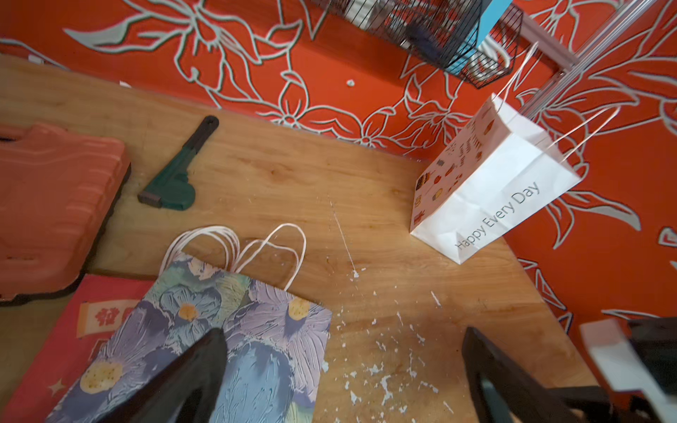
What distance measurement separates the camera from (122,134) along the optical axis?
38.7cm

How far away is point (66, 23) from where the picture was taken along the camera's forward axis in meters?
0.37

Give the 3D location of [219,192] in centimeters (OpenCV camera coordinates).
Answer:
(-20.8, -1.8, 39.8)

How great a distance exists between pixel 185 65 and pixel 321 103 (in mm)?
279

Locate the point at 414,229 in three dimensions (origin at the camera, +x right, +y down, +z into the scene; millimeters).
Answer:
(161, 53, 535)

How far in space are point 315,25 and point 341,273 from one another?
441 mm

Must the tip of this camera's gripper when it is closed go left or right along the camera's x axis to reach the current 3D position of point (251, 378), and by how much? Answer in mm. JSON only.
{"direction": "left", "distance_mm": 95}

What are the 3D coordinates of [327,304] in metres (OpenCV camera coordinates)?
(-0.023, 0.144, 0.365)

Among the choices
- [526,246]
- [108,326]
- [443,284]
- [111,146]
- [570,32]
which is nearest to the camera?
[108,326]

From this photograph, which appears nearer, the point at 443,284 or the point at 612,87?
the point at 443,284

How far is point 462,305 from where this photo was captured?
1.582 feet

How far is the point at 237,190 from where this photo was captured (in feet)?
1.37

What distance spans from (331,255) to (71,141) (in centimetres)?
37.4

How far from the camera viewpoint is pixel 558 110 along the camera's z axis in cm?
69.9

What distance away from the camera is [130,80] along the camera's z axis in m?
0.44

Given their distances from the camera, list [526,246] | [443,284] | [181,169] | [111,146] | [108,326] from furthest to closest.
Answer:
1. [526,246]
2. [443,284]
3. [181,169]
4. [111,146]
5. [108,326]

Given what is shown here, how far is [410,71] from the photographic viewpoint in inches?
22.71

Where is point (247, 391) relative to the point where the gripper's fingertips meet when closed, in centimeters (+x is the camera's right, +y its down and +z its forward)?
(-9.6, 12.6, 14.3)

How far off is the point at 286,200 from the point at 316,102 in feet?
0.84

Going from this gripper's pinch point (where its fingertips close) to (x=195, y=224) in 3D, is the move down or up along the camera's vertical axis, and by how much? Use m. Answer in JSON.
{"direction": "up", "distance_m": 0.023}

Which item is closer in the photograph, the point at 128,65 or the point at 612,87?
the point at 128,65

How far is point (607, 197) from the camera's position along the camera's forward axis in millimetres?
593

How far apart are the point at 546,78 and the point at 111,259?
104.2 centimetres

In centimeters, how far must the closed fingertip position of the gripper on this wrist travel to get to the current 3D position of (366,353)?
29.4

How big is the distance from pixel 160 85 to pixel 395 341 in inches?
24.08

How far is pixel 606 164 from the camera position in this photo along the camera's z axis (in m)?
0.60

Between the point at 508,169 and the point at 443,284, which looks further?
the point at 443,284
